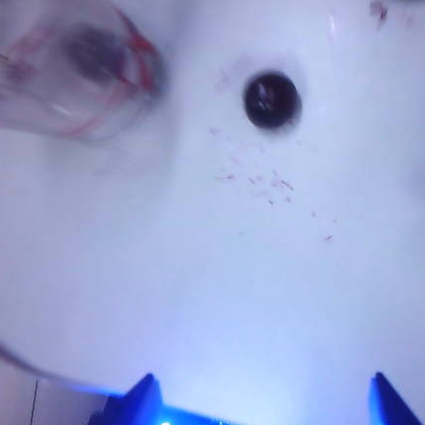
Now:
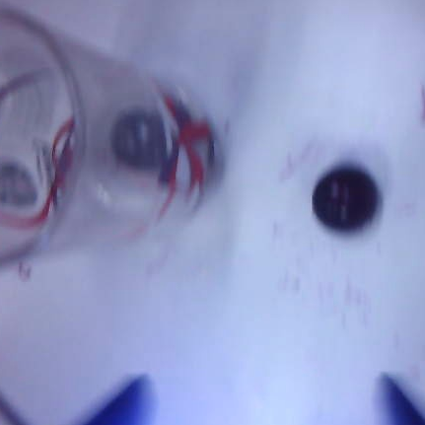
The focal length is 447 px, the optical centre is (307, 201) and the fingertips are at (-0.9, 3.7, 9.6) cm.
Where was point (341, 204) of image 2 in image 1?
[267, 102]
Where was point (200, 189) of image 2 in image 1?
[146, 97]
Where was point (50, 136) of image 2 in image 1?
[11, 45]
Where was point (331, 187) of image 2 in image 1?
[259, 88]
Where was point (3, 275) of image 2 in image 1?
out of view
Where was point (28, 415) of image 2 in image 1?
out of view
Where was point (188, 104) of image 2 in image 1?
[137, 25]
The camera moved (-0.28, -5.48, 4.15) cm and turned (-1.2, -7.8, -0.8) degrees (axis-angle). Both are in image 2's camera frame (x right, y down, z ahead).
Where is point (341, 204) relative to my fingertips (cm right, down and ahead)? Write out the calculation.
Match in image 1: (267, 102)
Lens distortion: small
Corrected for the turn = (267, 102) rotated by (1.2, 7.8, 0.8) degrees = (329, 92)
Shift in y = 92 - 204 = -112 px
Pixels from centre = 92 - 201 = -109 px
Depth = (focal length * move down - pixels from centre * move ahead) / shift = (447 * (-5.48) - (-109) * 4.15) / (-112) = (-2449.56 - (-452.35)) / (-112) = -1997.21 / (-112) = 17.8 cm
Right of the camera = (x - centre x) * depth / focal length = (341 - 307) * 17.8 / 447 = 1.4 cm
Down from the camera = (y - centre y) * depth / focal length = (204 - 201) * 17.8 / 447 = 0.1 cm
Offset = (right, down, depth) - fingertips = (1.4, 0.1, 17.8) - (-0.9, 3.7, 9.6) = (2.3, -3.6, 8.2) cm
Between the fingers? no
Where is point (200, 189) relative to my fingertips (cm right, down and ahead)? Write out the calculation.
Match in image 1: (146, 97)
Lens distortion: small
Corrected for the turn = (146, 97) rotated by (1.2, 7.8, 0.8) degrees = (213, 89)
Shift in y = 89 - 189 = -100 px
Pixels from centre = 89 - 201 = -112 px
Depth = (focal length * move down - pixels from centre * move ahead) / shift = (447 * (-5.48) - (-112) * 4.15) / (-100) = (-2449.56 - (-464.8)) / (-100) = -1984.76 / (-100) = 19.8 cm
Right of the camera = (x - centre x) * depth / focal length = (200 - 307) * 19.8 / 447 = -4.7 cm
Down from the camera = (y - centre y) * depth / focal length = (189 - 201) * 19.8 / 447 = -0.5 cm
Offset = (right, down, depth) - fingertips = (-4.7, -0.5, 19.8) - (-0.9, 3.7, 9.6) = (-3.8, -4.2, 10.2) cm
Between the fingers? no
